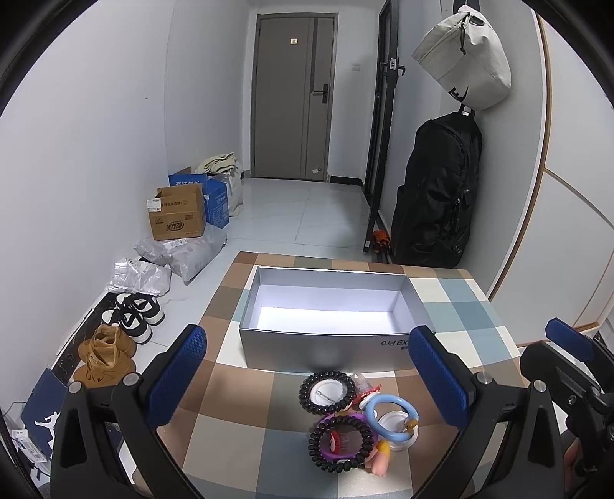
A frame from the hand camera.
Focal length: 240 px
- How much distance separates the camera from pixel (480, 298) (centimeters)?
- 32.1cm.
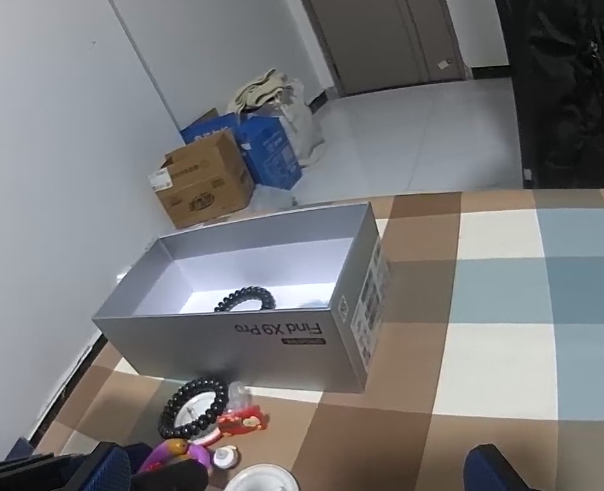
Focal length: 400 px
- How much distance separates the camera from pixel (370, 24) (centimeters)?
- 218.1cm.
